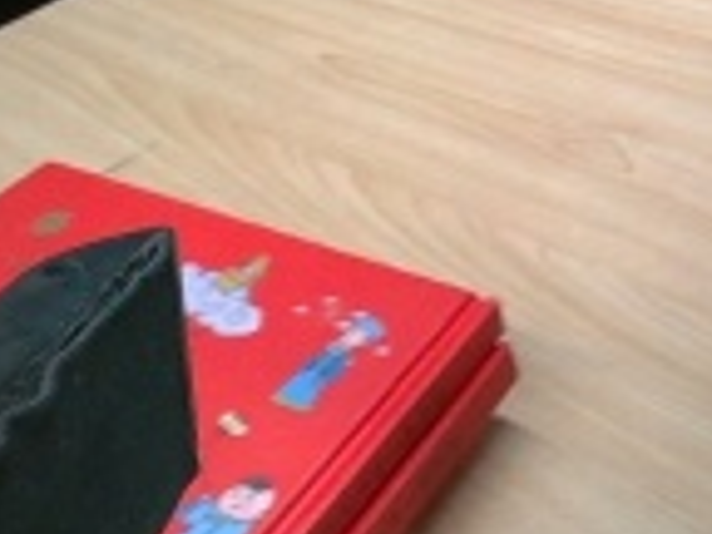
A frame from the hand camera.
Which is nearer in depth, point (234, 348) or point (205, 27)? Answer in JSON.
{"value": "point (234, 348)"}

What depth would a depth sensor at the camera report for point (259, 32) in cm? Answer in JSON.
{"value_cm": 48.1}

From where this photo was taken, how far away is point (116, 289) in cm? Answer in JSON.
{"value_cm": 8.6}

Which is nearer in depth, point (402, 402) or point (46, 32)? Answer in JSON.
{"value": "point (402, 402)"}

